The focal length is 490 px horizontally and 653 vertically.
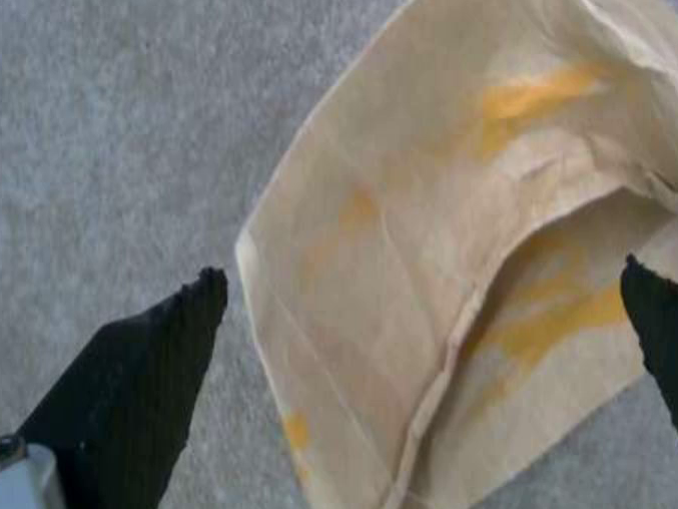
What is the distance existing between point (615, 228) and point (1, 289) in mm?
356

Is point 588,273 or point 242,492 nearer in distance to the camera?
point 588,273

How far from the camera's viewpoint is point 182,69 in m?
0.28

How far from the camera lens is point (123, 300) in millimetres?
285

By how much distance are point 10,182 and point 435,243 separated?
0.30m

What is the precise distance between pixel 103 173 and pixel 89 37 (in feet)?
0.21

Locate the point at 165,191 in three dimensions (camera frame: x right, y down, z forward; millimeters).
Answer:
(-92, -25, 276)

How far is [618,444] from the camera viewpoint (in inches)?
6.58

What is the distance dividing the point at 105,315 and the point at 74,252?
39mm

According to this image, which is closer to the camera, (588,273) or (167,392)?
(167,392)

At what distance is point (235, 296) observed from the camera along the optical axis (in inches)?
9.81

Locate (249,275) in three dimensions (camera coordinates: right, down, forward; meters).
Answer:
(-0.024, 0.004, 0.138)

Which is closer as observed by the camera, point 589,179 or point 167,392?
point 167,392

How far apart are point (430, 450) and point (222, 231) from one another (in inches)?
5.28

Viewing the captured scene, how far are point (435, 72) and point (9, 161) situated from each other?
314 mm

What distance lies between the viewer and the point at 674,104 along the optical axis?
10.8cm

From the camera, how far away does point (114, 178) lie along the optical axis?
295 mm

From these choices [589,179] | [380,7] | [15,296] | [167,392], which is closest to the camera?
[167,392]

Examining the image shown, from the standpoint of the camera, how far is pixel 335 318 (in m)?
0.15

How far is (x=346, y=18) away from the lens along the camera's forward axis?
23.1cm

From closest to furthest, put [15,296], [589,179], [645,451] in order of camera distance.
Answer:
[589,179], [645,451], [15,296]

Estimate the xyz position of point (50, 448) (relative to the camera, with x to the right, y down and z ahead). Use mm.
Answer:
(-42, 21, 75)

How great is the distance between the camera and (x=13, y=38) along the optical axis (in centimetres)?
34.8
